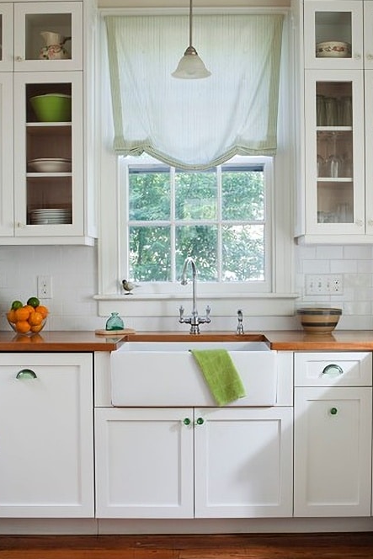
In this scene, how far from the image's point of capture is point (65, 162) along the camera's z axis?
3.30 m

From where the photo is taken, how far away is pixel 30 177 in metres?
3.30

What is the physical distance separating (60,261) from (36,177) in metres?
0.49

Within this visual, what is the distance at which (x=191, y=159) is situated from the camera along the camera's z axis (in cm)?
350

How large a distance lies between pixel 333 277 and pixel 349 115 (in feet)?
2.71

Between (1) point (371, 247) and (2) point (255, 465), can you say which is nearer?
(2) point (255, 465)

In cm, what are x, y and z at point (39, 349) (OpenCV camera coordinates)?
(-64, 31, 296)

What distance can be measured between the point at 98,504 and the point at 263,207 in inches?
67.4

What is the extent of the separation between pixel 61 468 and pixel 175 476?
0.50 metres

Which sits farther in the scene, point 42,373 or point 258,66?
point 258,66

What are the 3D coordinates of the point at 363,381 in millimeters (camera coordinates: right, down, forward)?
(767, 444, 2893)

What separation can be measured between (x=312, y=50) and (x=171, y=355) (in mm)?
1602

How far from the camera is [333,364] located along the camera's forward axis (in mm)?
2898

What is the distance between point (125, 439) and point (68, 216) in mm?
1105

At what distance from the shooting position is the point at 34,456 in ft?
9.78

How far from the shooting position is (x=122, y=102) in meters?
3.54

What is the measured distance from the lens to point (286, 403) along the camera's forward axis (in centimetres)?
291

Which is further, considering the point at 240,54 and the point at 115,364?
the point at 240,54

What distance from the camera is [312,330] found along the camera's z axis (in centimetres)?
324

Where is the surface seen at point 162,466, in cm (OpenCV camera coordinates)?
(-11, 82, 295)

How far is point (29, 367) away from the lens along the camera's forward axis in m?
2.98
